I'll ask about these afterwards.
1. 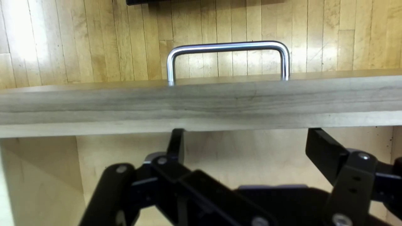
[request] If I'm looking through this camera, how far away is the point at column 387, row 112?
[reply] 13.7 cm
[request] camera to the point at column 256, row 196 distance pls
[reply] 9.2 cm
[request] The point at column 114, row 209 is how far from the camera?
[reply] 8.4 cm
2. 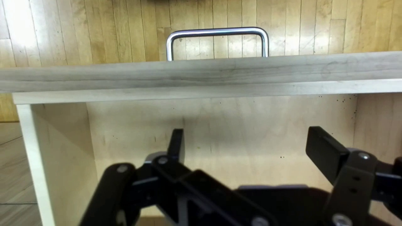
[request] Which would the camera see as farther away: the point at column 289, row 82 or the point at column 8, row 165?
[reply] The point at column 8, row 165
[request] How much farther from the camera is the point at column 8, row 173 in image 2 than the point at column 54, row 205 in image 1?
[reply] 26.7 cm
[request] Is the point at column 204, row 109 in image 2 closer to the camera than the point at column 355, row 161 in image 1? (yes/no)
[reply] No
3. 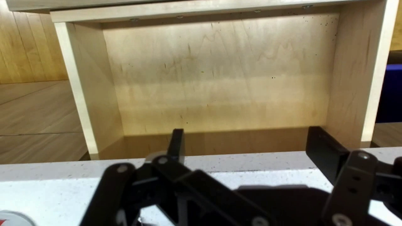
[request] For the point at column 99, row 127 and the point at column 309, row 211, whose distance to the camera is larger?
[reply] The point at column 99, row 127
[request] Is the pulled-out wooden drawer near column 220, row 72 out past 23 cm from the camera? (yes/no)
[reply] Yes
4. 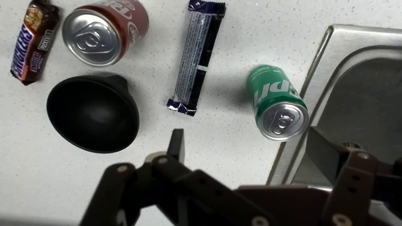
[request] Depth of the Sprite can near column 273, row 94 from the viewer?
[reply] 24.7 cm
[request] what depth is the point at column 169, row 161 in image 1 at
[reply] 11.5 cm
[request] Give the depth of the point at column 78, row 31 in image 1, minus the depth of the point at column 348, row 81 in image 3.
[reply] 62.7 cm
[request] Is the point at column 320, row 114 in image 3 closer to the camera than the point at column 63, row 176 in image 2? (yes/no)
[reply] No
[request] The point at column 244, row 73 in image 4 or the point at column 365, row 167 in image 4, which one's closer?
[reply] The point at column 365, row 167 in image 4
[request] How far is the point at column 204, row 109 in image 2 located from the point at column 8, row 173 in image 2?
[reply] 48.2 cm
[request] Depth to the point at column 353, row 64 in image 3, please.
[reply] 28.8 cm
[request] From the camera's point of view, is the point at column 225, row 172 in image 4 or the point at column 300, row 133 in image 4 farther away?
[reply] The point at column 225, row 172 in image 4
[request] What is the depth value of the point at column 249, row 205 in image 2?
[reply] 7.7 cm
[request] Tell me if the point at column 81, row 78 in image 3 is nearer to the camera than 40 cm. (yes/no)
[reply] Yes
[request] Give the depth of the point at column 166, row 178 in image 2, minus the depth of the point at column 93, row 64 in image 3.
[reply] -20.9 cm
